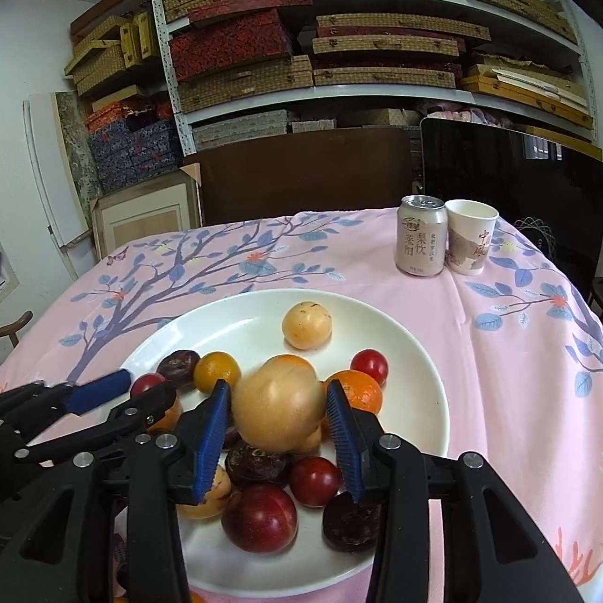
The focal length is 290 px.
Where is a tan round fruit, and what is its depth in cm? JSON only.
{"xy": [307, 323], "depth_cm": 24.0}
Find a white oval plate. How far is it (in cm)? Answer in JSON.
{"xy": [240, 325], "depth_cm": 27.8}
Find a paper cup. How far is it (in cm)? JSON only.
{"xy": [471, 222], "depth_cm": 26.6}
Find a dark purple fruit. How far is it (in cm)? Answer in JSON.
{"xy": [349, 526], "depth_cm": 10.8}
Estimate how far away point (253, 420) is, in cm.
10.1
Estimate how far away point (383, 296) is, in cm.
30.8
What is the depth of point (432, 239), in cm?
29.0
